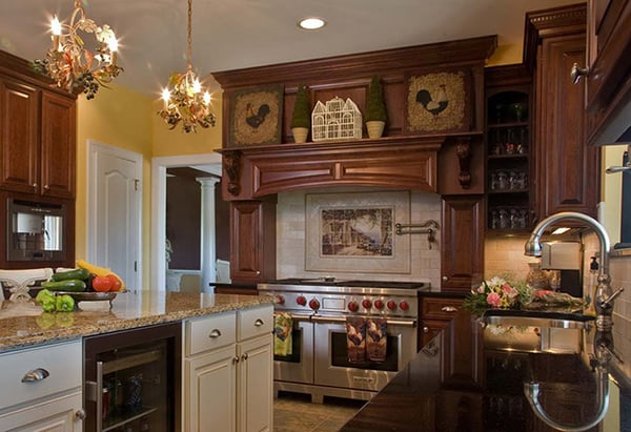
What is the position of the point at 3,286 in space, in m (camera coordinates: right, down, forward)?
(-1.78, 0.40, 2.96)

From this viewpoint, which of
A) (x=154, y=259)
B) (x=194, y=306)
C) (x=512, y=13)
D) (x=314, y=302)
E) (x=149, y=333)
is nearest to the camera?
(x=149, y=333)

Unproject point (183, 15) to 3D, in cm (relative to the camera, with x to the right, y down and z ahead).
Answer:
(-87, -133, 341)

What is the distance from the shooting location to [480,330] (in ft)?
6.20

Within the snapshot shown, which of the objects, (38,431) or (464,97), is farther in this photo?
(464,97)

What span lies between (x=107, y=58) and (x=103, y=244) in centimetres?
250

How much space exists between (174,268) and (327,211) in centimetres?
453

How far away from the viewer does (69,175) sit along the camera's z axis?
4344 millimetres

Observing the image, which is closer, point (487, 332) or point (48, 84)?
point (487, 332)

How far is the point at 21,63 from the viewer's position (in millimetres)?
3893

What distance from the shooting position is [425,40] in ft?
12.8

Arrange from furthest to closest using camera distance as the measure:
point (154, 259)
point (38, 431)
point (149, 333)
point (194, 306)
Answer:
point (154, 259)
point (194, 306)
point (149, 333)
point (38, 431)

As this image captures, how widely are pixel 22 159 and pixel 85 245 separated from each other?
928 mm

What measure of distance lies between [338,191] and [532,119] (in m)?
1.72

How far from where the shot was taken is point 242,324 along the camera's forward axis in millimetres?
2646

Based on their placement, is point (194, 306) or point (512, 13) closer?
point (194, 306)

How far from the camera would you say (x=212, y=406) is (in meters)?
2.39

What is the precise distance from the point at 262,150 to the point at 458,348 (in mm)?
3199

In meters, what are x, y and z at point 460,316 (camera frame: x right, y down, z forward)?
(0.67, 0.47, 2.39)

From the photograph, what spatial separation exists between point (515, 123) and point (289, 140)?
5.98 feet

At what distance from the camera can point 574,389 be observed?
1.04m

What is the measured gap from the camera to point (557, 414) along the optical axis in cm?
85

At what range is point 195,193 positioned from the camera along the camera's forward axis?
28.6 feet
